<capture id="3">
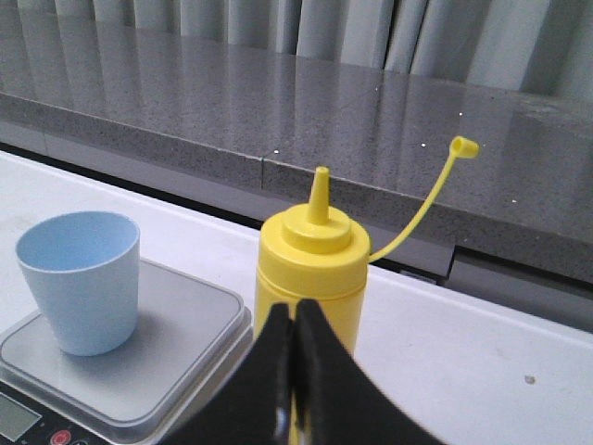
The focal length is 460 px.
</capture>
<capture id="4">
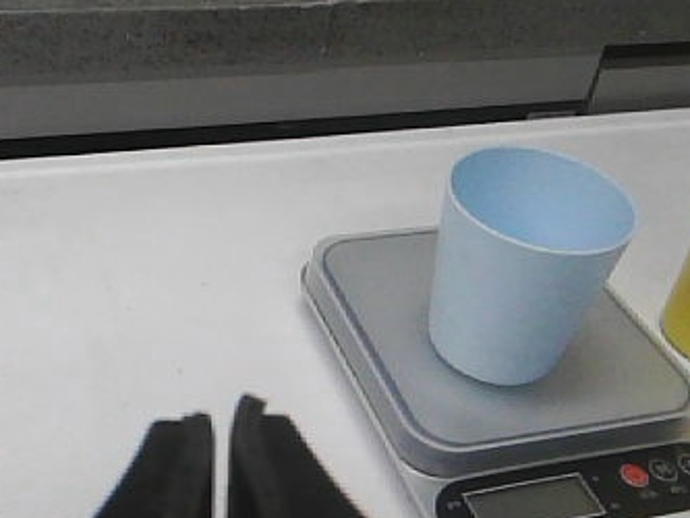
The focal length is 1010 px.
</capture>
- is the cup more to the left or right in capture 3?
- left
